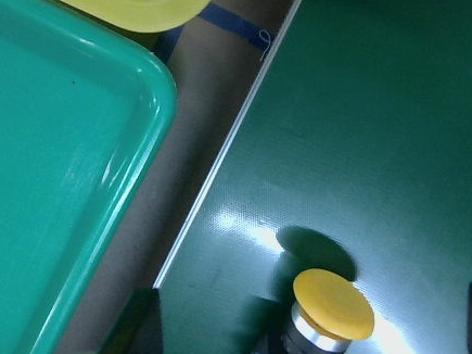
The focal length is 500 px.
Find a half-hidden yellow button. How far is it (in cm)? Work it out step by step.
Pixel: (334, 305)
Edge pixels: (300, 273), (366, 338)
Size in pixels = √((366 - 300)² + (338 - 273)²) = 93 px
Actual size ≈ 3.8 cm
Depth = focal length × actual size / size in pixels = 500 × 3.8 / 93 = 20.4 cm
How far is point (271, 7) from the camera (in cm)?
26.9
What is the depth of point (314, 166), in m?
0.219
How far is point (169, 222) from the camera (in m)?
0.292
